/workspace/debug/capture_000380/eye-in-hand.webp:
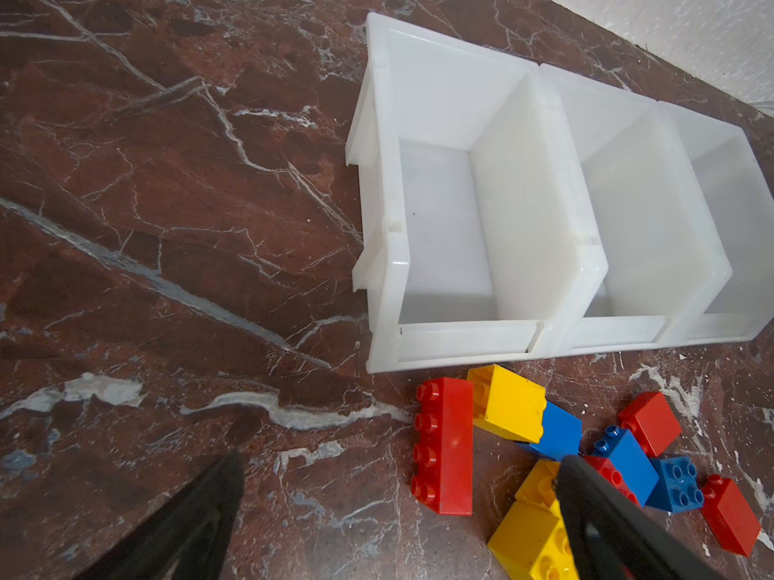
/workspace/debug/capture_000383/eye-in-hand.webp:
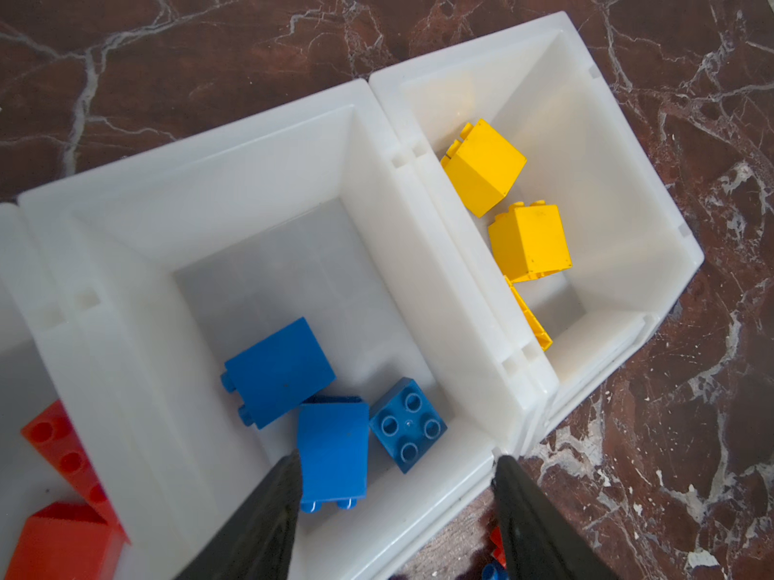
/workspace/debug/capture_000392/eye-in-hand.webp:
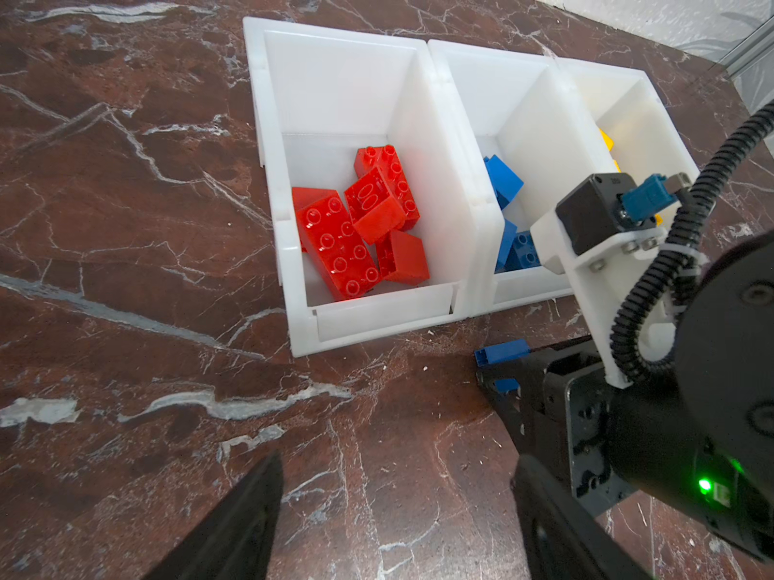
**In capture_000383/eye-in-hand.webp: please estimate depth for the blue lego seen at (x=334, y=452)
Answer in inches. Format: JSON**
{"value_in": 5.8}

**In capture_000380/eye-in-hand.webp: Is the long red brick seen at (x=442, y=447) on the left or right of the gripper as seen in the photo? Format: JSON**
{"value": "right"}

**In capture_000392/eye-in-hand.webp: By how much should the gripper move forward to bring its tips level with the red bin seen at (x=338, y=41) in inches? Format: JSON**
{"value_in": 7.5}

